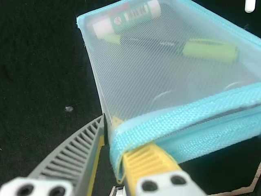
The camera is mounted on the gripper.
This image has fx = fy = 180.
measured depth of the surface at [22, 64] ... 12.4 inches
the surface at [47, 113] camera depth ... 12.1 inches
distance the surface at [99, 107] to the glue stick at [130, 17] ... 5.6 inches
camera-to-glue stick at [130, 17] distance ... 10.3 inches
